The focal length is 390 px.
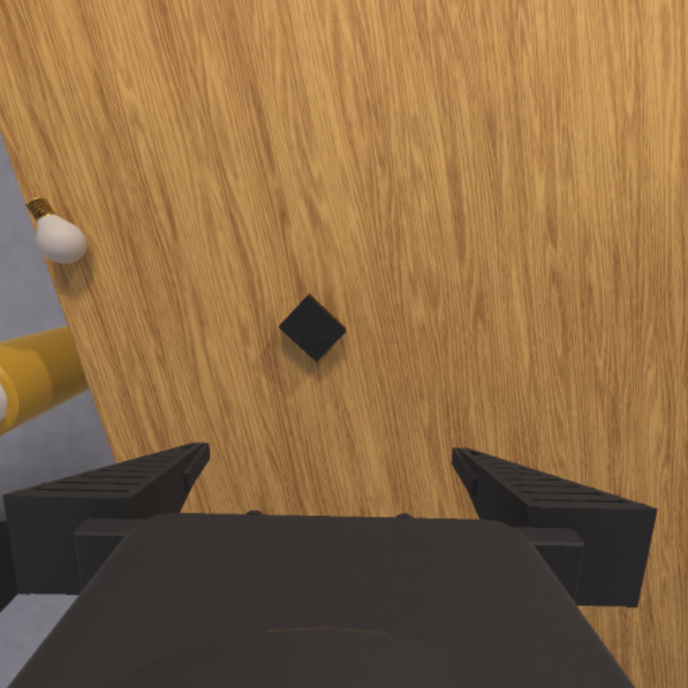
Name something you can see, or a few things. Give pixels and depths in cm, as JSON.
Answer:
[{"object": "bulb", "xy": [55, 233], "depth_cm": 32.2}, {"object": "block", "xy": [313, 327], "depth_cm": 35.7}]

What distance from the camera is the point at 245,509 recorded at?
1.370 ft

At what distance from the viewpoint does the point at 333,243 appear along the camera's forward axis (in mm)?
363

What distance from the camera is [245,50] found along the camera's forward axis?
329 mm

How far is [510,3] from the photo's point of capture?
1.072 feet

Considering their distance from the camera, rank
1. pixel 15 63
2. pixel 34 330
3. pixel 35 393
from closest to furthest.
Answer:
pixel 15 63 < pixel 35 393 < pixel 34 330

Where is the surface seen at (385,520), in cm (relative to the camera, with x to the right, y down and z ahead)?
(0.9, 3.8, 8.4)

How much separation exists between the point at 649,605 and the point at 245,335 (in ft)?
1.78

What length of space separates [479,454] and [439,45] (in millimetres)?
348

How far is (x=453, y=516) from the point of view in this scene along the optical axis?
1.391ft

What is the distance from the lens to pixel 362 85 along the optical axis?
13.24 inches

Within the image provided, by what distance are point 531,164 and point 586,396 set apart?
22.9cm

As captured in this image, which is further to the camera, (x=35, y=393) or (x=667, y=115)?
(x=35, y=393)

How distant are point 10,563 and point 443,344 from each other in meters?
1.47

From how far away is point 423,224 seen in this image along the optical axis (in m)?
0.36

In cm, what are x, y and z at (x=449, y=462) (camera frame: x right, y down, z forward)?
(10.9, 12.4, 41.1)

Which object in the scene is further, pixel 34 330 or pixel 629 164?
pixel 34 330

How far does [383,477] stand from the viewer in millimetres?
413
